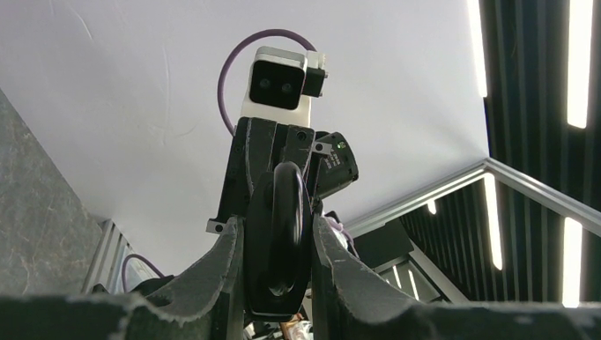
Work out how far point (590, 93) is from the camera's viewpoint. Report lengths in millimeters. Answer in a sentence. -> Relative to the camera, point (590, 93) sits at a depth of 2057 mm.
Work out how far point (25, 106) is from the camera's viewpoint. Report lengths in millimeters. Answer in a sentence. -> Relative to the camera, point (25, 106) sits at a depth of 666 mm.
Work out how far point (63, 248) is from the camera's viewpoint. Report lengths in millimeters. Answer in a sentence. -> Relative to the camera, point (63, 248) sits at a depth of 604 mm.
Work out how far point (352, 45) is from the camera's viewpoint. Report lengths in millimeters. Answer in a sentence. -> Relative to the camera, point (352, 45) sits at a depth of 818 mm.
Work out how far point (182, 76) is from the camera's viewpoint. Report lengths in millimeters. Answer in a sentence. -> Relative to the camera, point (182, 76) sits at a depth of 747 mm.
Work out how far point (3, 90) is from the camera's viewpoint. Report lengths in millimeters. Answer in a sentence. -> Relative to the camera, point (3, 90) sits at a depth of 643 mm.
